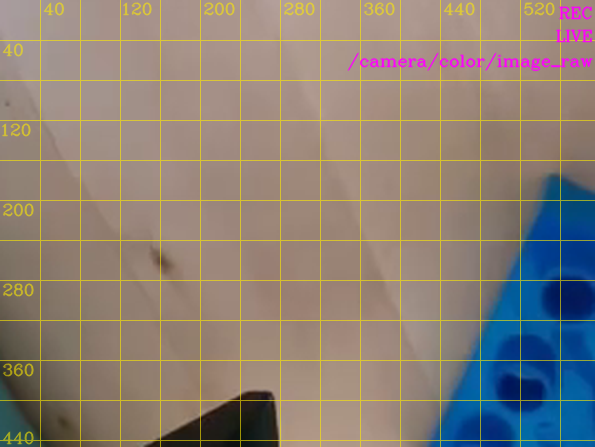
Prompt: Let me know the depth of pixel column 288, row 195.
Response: The distance from the camera to pixel column 288, row 195 is 13.2 cm.

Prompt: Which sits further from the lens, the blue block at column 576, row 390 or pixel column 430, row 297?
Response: For pixel column 430, row 297 versus the blue block at column 576, row 390, the deeper object is pixel column 430, row 297.

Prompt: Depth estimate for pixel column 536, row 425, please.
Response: From the viewpoint of this photo, pixel column 536, row 425 is 11.2 cm away.

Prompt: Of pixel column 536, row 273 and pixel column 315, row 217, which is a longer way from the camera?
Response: Looking at pixel column 536, row 273 and pixel column 315, row 217, the one further back is pixel column 315, row 217.

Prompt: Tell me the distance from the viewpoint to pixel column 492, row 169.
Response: Measured from the camera, pixel column 492, row 169 is 11.6 cm away.

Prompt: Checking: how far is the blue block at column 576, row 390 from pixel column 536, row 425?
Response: The segment joining the blue block at column 576, row 390 and pixel column 536, row 425 has a length of 1.0 cm.

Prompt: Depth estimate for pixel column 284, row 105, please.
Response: The depth at pixel column 284, row 105 is 12.7 cm.

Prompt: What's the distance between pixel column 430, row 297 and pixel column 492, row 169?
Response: The 3D distance between pixel column 430, row 297 and pixel column 492, row 169 comes to 2.7 cm.

